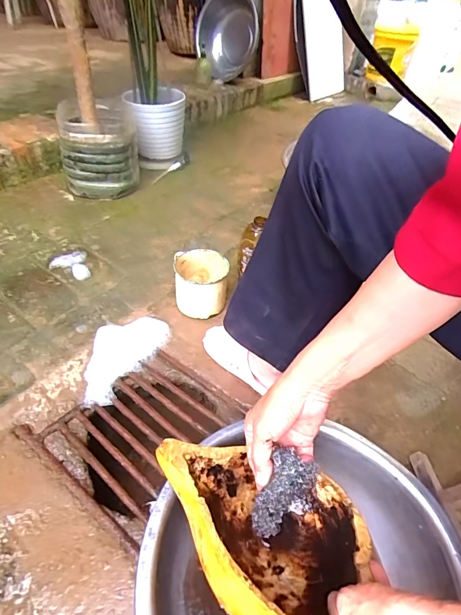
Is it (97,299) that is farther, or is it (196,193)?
(196,193)

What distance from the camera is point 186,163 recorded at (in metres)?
1.330

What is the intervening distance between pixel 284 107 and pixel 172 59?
0.725 meters

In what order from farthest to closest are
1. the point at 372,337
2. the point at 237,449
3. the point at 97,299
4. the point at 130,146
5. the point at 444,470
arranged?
the point at 130,146
the point at 97,299
the point at 444,470
the point at 237,449
the point at 372,337

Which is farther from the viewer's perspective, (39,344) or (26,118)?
(26,118)

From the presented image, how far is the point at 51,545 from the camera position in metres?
0.482

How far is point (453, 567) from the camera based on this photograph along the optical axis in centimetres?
41.4

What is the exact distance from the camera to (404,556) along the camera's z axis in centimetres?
45.0

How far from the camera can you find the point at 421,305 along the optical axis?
0.315 meters

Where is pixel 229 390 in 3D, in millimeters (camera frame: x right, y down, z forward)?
(-2, 151, 670)

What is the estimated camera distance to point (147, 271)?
89.6cm

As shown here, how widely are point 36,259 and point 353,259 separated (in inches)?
30.80

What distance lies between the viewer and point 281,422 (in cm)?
37.5

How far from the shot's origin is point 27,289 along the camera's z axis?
80.5 cm

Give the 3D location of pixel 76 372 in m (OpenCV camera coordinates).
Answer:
(-0.280, 0.119, 0.671)

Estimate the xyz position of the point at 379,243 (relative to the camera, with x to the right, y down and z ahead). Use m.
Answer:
(0.147, -0.063, 0.362)

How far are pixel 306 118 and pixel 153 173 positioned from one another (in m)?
1.080

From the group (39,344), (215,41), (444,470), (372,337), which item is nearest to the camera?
(372,337)

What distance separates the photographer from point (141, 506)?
0.527 meters

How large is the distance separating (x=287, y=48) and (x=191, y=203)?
1444mm

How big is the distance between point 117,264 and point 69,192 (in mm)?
392

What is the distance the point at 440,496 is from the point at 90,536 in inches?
19.44
